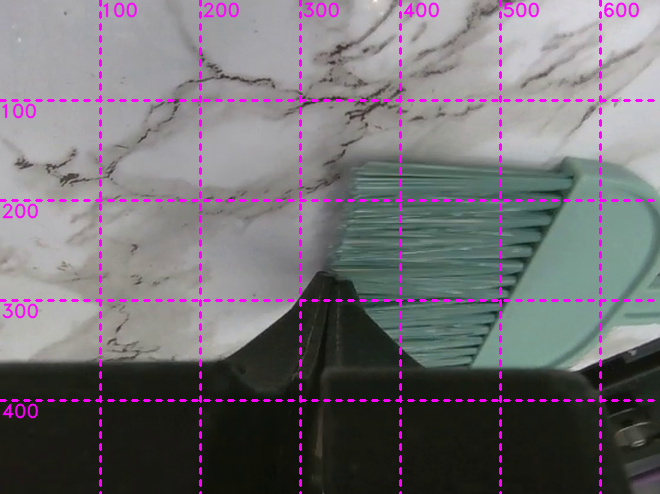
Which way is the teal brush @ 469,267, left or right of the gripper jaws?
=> Right.
